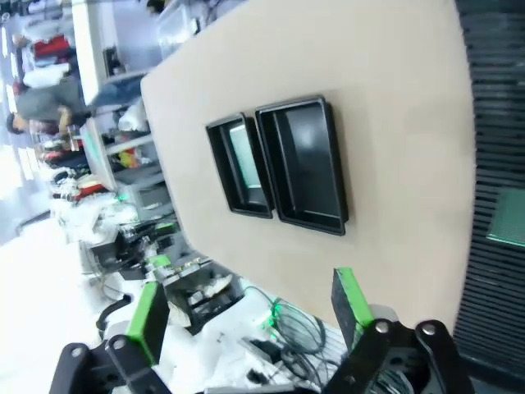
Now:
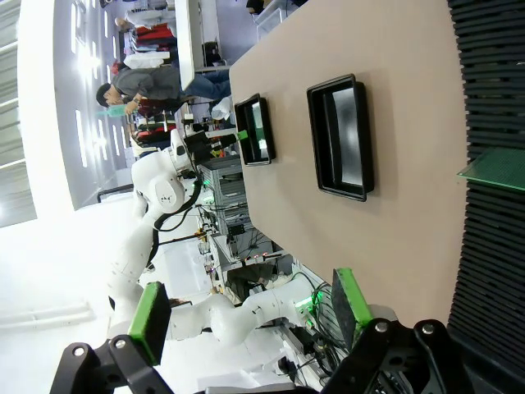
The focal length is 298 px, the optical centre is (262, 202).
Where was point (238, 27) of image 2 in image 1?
[138, 29]
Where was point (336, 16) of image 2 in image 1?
[289, 23]
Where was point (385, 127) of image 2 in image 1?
[361, 154]
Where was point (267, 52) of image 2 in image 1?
[190, 63]
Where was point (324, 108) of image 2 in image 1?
[276, 130]
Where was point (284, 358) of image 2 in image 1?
[251, 370]
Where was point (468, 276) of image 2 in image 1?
[469, 300]
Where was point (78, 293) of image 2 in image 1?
[21, 336]
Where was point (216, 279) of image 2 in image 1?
hidden
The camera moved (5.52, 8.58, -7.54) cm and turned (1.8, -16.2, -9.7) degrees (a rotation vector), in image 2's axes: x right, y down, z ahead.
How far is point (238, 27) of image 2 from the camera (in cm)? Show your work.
In image 1: (138, 29)
Lens distortion: too large to triangulate
Depth ≈ 316.6 cm
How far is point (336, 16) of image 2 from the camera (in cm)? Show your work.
In image 1: (289, 23)
Lens distortion: too large to triangulate
Depth ≈ 41.2 cm
